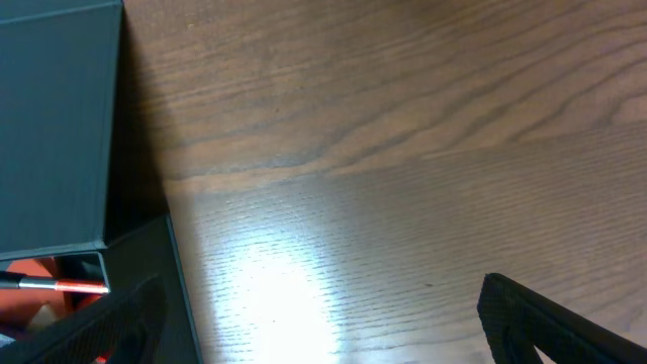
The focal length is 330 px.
### How far apart are the spot at x=590, y=319 and the spot at x=521, y=120 in real space, point to point? (in inches) Just the number.
7.3

### Distance of the spot at x=162, y=67 from the lens? (in inches) Just the number.
10.1

### What's the camera depth reading for the spot at x=370, y=347? (in inches) Just the number.
11.6

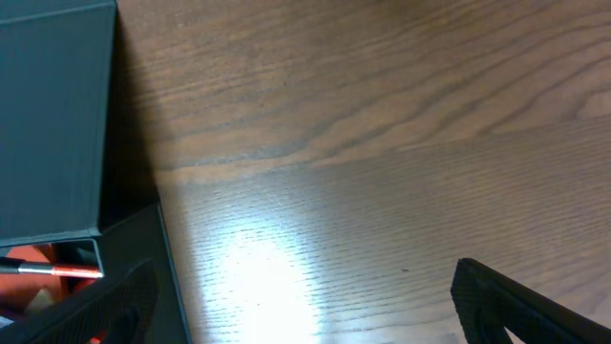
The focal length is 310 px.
### How far apart are the spot at x=173, y=165 and the spot at x=444, y=142 in real space, point to point? (in inches) Just the number.
9.2

### Distance of the spot at x=94, y=79 from the lens? (in inches) Just the number.
9.0

### What's the camera depth reading for the spot at x=444, y=142? (in inches) Just the number.
10.2

